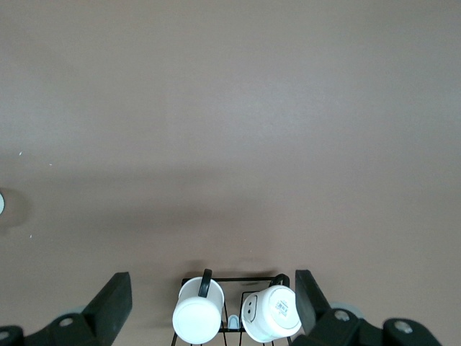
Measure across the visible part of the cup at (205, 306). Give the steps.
Physical span ≈ 8.1 cm
Endpoints: (177, 303), (221, 309)
Span in the image = √((221 − 177)² + (309 − 303)²) = 44 px
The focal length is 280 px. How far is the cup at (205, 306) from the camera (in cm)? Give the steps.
Depth = focal length × physical span ÷ span in the image = 280 × 8.1 ÷ 44 = 51.5 cm
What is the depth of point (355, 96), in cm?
58.3
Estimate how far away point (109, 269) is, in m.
0.626
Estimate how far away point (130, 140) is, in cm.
58.9
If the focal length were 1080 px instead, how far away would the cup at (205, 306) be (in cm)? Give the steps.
Depth = focal length × physical span ÷ span in the image = 1080 × 8.1 ÷ 44 = 198.8 cm
